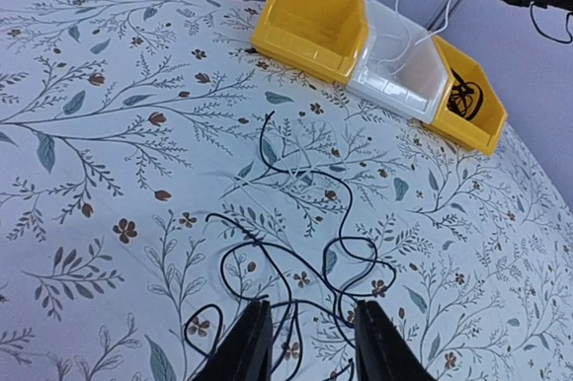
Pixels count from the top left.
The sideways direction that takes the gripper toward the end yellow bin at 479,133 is right.
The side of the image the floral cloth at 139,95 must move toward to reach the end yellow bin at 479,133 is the right.
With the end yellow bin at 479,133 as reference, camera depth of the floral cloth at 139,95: closer.
